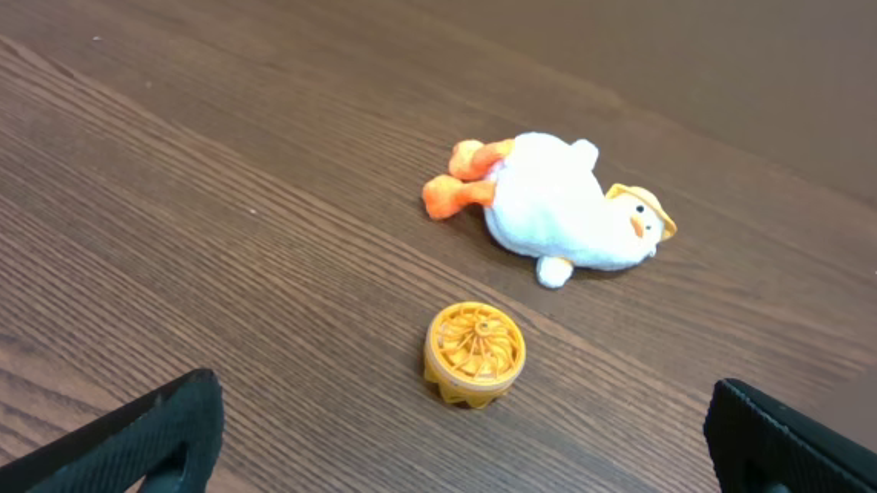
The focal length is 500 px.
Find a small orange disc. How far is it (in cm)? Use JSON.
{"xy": [474, 354], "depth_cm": 24.7}
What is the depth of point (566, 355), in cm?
29.2
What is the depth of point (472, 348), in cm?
24.8
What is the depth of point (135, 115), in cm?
35.3
